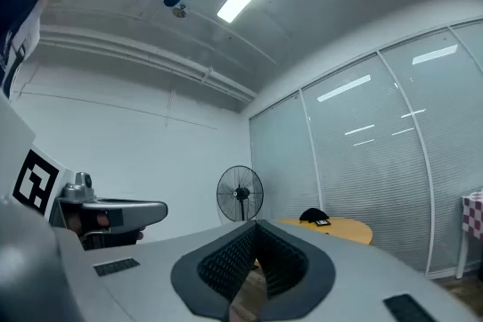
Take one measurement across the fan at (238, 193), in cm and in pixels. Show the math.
Real span: about 63.5 cm
Opposite edges: (216, 193), (263, 193)
Span in the image = 263 - 216 = 47 px
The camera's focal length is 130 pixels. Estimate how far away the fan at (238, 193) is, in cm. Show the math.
Distance from the camera = focal length * real span / span in the image = 130 * 63.5 / 47 = 175.6 cm
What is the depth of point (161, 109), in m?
1.610
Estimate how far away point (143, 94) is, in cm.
146.8
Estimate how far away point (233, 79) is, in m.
2.490
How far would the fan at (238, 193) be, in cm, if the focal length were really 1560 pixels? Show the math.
Distance from the camera = focal length * real span / span in the image = 1560 * 63.5 / 47 = 2107.7 cm
